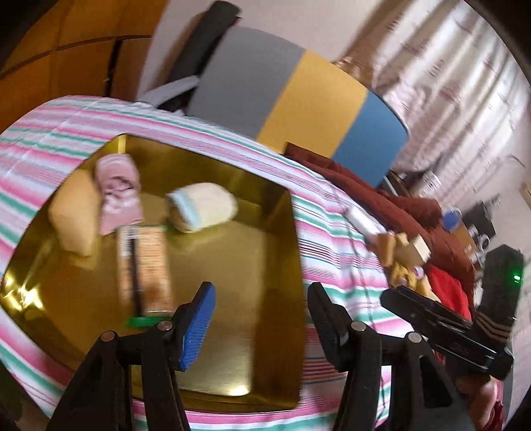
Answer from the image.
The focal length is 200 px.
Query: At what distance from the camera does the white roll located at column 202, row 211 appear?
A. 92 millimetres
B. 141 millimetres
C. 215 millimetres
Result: C
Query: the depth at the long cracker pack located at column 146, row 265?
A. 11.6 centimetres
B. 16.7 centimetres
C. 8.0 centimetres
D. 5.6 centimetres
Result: B
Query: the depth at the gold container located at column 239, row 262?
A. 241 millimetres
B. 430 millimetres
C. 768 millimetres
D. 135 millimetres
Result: A
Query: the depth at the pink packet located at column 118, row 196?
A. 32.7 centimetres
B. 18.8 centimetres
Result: B
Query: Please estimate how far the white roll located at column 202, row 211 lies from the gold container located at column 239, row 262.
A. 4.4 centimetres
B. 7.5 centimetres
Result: B
